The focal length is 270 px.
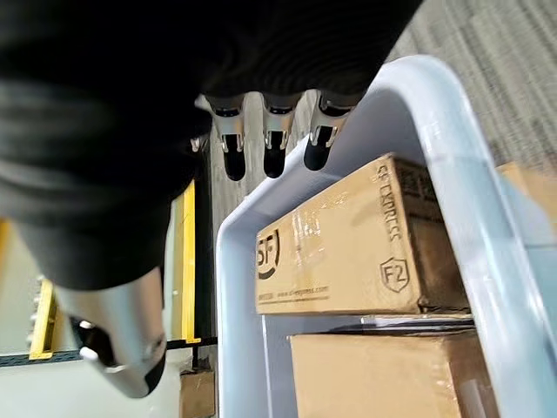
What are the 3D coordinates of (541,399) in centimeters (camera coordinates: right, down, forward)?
(11.2, 7.2, 10.8)

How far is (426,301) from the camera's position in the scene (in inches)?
7.38

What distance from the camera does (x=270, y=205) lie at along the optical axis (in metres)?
0.398

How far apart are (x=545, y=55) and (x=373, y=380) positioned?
55.0 centimetres

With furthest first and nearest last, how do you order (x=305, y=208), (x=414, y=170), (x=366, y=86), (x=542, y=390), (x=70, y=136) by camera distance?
(x=305, y=208) → (x=414, y=170) → (x=542, y=390) → (x=366, y=86) → (x=70, y=136)

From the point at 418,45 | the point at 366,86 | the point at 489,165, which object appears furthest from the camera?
the point at 418,45

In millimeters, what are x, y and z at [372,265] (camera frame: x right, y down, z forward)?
(88, 35, 224)

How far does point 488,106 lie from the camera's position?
0.488 metres

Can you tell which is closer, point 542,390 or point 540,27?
point 542,390

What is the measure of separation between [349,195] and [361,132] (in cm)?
5.6

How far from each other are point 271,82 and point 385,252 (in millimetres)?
180

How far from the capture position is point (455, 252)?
136 millimetres

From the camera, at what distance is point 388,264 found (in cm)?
21.1

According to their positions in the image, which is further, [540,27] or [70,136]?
[540,27]

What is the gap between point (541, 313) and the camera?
0.117 meters

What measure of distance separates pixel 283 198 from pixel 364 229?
15.3 cm

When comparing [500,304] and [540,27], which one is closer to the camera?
[500,304]

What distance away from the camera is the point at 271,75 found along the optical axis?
6.9cm

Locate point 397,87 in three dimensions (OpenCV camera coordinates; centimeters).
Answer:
(8.1, -8.3, 16.9)

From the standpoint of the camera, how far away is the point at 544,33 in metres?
0.413

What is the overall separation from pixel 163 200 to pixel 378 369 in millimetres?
260

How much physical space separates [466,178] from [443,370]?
0.139 metres

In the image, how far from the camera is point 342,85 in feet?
0.258
